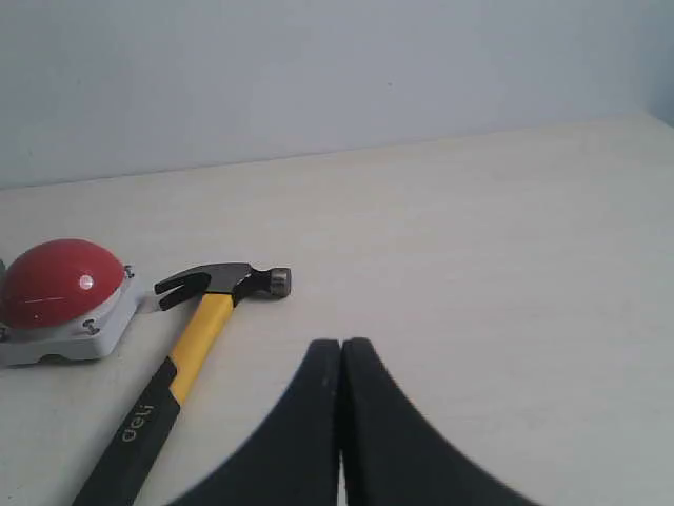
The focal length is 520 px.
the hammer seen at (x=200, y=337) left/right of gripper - Left
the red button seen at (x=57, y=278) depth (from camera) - 14.6 inches
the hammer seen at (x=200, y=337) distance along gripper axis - 8.7 inches
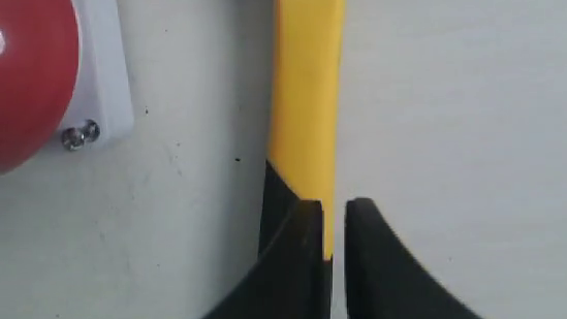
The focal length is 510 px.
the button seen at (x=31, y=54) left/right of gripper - Left
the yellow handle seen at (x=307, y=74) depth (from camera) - 7.1 inches
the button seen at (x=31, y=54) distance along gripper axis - 1.7 inches
